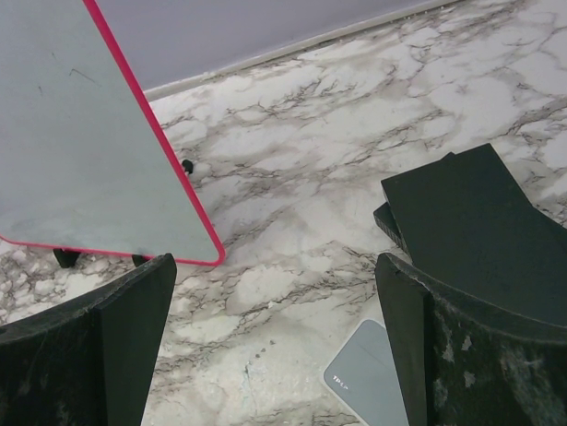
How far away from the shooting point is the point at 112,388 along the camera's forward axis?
0.098 m

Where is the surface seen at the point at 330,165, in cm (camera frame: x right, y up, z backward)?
(5.6, 5.6, -43.0)

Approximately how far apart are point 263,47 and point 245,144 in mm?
201

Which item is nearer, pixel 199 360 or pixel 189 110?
pixel 199 360

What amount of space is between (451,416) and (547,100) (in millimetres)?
411

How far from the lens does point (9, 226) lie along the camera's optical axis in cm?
51.1

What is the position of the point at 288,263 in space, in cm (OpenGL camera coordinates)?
(0.5, -5.3, -38.4)

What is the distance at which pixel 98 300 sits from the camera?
9.9cm

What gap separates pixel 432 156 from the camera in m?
0.386

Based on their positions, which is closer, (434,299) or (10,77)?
(434,299)

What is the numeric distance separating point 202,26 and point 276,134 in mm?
238

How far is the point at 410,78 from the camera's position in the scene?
0.455 metres

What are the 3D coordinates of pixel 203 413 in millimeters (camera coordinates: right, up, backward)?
(-75, -188, -335)

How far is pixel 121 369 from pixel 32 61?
281 mm

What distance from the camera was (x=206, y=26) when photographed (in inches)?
22.48

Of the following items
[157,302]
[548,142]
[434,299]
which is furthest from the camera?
[548,142]

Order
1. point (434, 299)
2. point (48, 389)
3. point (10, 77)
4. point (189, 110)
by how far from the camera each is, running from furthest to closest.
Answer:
1. point (189, 110)
2. point (10, 77)
3. point (434, 299)
4. point (48, 389)

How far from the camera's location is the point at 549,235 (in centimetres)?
26.0

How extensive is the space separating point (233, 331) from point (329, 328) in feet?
0.327

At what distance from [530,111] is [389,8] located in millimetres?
279

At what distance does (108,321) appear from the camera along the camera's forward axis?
0.096m

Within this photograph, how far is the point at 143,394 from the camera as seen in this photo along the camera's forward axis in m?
0.118

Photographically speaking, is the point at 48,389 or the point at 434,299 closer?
the point at 48,389
